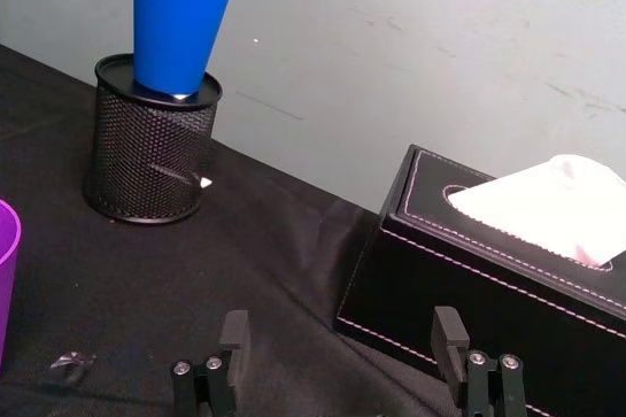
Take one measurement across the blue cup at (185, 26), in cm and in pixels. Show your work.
True size ≈ 5.0 cm
Opposite edges: (134, 11), (216, 35)
Apparent size = sqrt((216 - 134)^2 + (35 - 11)^2) = 85 px
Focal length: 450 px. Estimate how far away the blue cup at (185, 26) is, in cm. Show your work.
Distance = focal length * true size / apparent size = 450 * 5.0 / 85 = 26.5 cm
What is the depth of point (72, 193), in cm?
32.9
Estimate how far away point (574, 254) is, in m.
0.282
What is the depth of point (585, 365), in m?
0.254
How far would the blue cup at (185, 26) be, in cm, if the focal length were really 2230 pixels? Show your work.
Distance = focal length * true size / apparent size = 2230 * 5.0 / 85 = 131.2 cm
